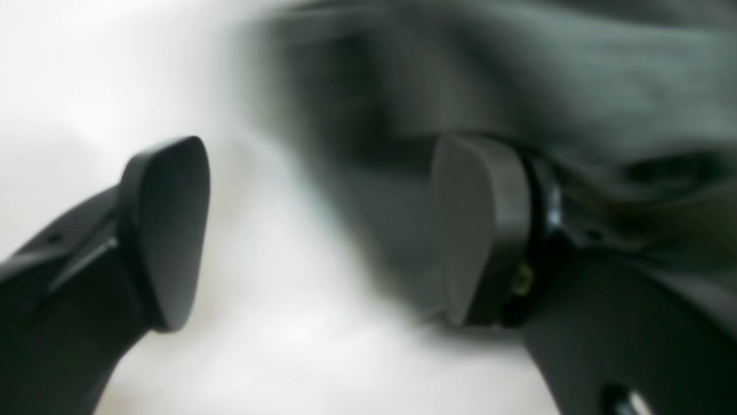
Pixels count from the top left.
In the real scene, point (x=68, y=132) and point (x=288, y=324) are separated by 12 centimeters, point to point.
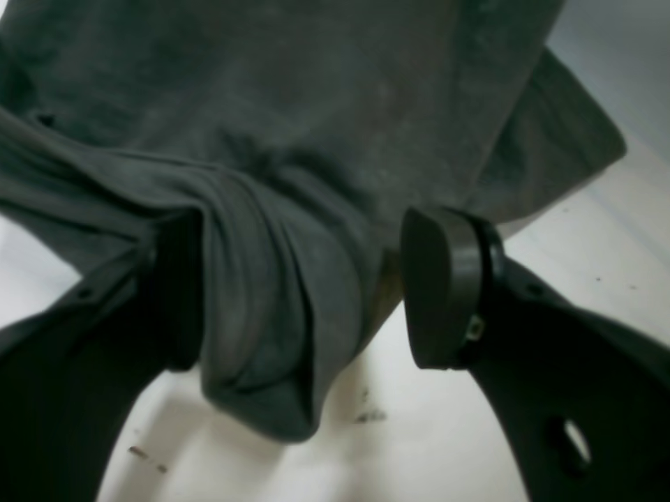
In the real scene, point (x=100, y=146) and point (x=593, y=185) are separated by 20 centimeters, point to point.
